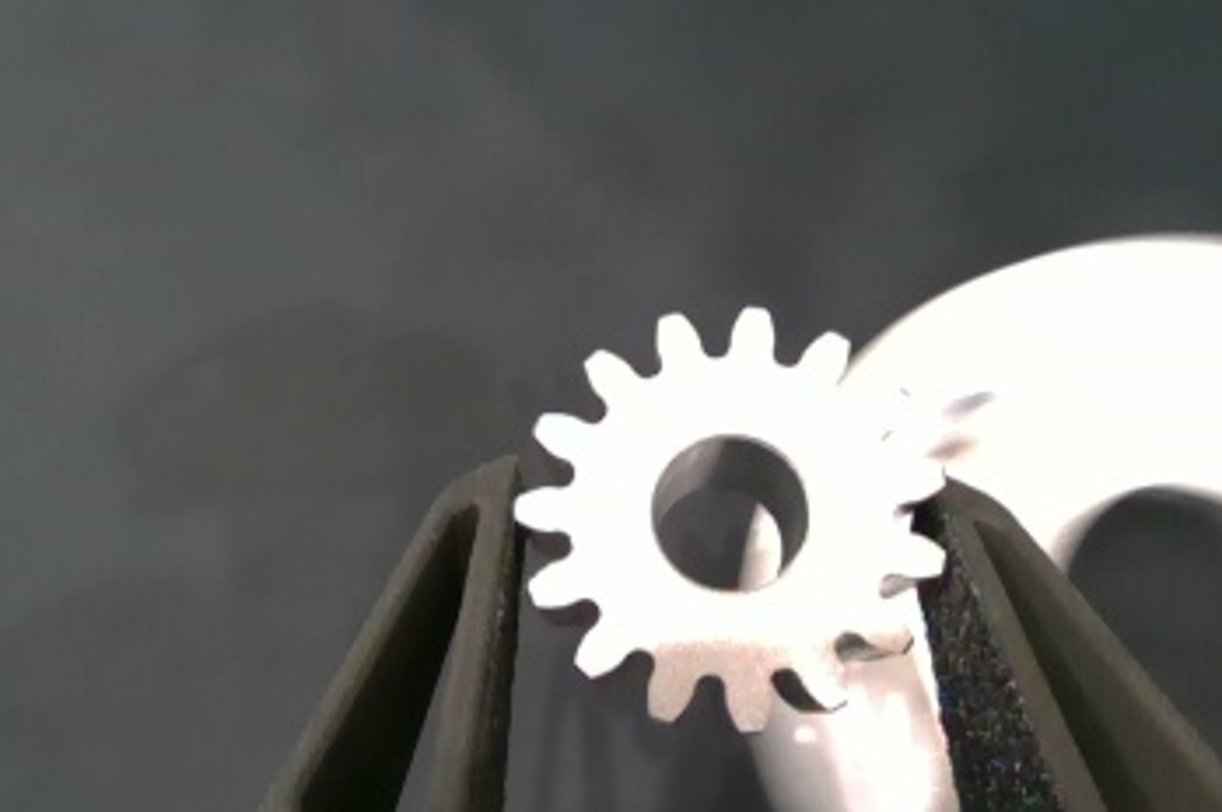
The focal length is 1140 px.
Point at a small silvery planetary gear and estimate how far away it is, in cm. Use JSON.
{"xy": [737, 421], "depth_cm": 11.0}
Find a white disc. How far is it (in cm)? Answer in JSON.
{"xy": [1209, 365], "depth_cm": 19.2}
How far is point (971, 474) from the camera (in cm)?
18.9
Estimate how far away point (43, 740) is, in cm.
19.3
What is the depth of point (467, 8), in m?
0.22
